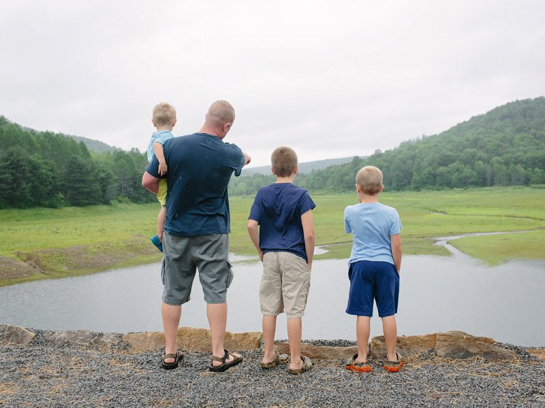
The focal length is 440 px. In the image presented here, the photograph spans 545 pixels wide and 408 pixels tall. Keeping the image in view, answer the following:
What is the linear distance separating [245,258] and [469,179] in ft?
205

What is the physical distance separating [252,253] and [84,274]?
878cm

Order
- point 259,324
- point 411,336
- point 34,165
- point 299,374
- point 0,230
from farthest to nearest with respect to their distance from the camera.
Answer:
point 34,165, point 0,230, point 259,324, point 411,336, point 299,374

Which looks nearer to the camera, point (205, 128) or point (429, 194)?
point (205, 128)

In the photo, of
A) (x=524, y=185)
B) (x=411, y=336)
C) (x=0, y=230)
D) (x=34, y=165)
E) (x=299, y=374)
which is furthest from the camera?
(x=524, y=185)

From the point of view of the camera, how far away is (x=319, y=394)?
374 cm

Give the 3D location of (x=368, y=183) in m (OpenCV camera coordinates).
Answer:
(1.01, -0.21, 4.61)

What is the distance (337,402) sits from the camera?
3.58 metres

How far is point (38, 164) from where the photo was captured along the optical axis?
48.0 metres

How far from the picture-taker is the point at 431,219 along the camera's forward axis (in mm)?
38523

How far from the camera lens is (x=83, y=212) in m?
49.2

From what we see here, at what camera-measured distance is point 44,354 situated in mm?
5606

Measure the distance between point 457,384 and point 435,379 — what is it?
0.70ft

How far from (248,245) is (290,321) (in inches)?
906

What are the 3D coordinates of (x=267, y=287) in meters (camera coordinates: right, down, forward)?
(-0.05, 0.86, 4.47)

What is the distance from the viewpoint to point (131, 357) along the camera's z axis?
17.2ft

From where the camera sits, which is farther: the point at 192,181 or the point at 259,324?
the point at 259,324

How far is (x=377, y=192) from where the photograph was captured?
183 inches

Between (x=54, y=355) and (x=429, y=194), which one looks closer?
(x=54, y=355)

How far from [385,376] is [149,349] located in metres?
3.22

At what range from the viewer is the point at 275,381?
4114 millimetres

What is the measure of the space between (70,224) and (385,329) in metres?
36.6

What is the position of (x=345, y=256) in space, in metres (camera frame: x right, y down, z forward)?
(3.70, 2.65, 22.25)
